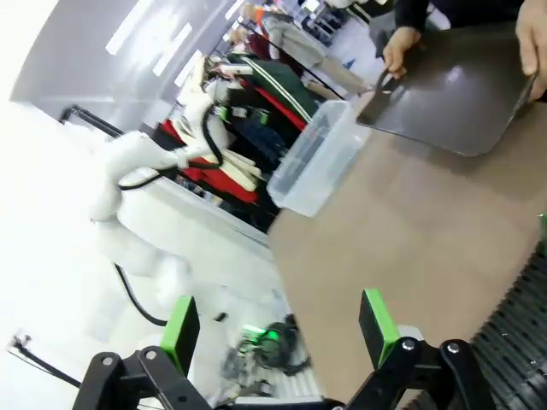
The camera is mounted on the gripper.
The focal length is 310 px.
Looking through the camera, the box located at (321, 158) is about 0.74 m away.
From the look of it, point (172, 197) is 2.06 m from the camera.
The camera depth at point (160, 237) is 1.91 m.
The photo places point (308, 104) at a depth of 1.82 m.
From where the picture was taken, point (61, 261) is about 1.59 m away.
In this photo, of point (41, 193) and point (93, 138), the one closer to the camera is point (41, 193).
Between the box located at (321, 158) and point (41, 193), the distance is 1.80 m.
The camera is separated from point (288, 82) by 1.78 m.
